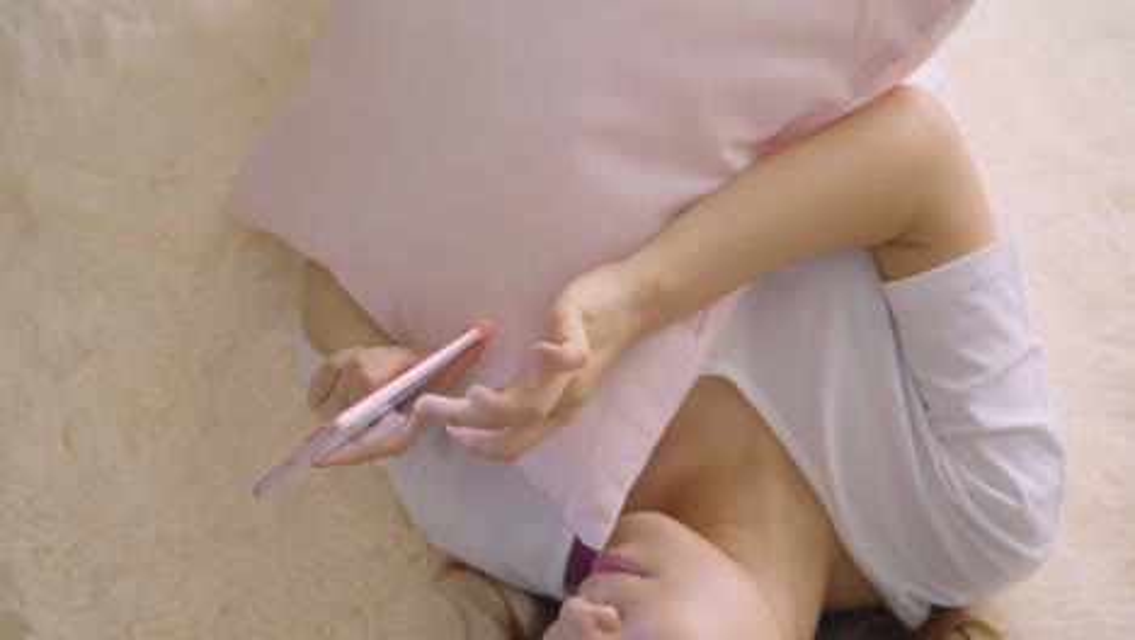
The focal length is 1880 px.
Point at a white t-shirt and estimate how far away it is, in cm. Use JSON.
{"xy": [847, 420], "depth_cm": 113.8}
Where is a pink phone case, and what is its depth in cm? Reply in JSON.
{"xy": [364, 413], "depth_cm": 96.8}
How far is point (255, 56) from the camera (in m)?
1.289
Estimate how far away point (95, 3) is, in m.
1.271
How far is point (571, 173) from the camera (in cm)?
102.4
